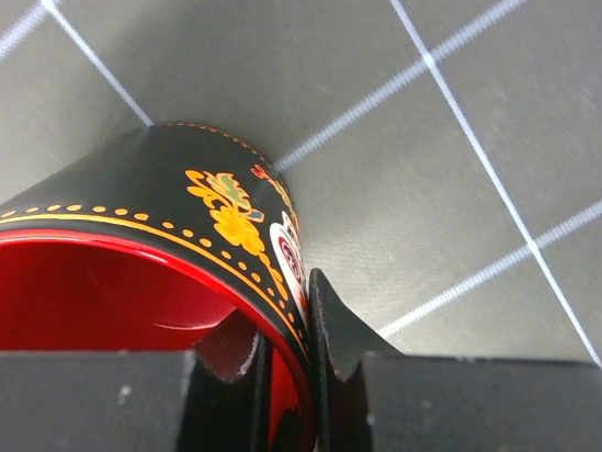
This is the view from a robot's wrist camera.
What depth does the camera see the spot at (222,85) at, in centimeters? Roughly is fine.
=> approximately 18 cm
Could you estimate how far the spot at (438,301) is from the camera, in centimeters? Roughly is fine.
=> approximately 22 cm
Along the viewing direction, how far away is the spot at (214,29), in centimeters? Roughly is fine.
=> approximately 17 cm
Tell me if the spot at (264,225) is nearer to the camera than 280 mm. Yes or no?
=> yes
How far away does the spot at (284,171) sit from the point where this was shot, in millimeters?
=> approximately 192 mm
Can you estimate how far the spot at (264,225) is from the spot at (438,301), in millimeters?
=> approximately 131 mm
